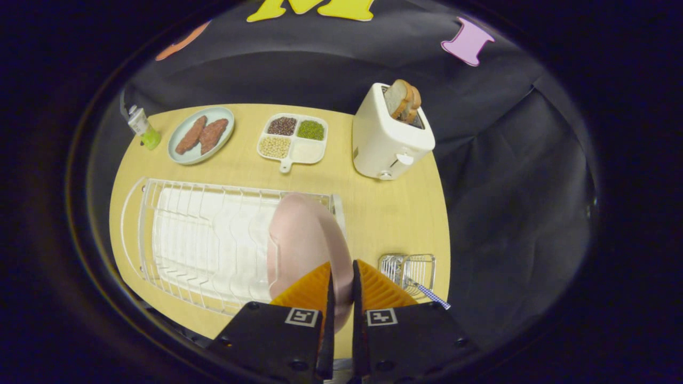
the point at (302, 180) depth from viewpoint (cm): 36.4
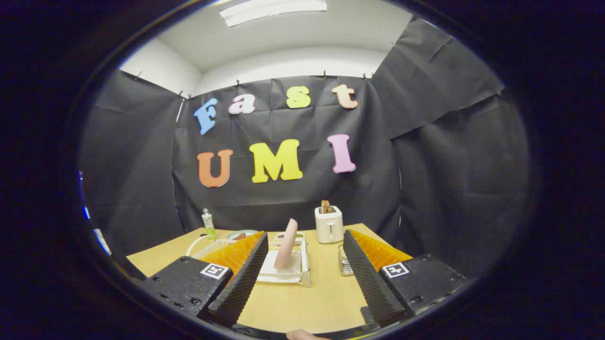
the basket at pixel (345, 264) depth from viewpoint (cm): 35.6
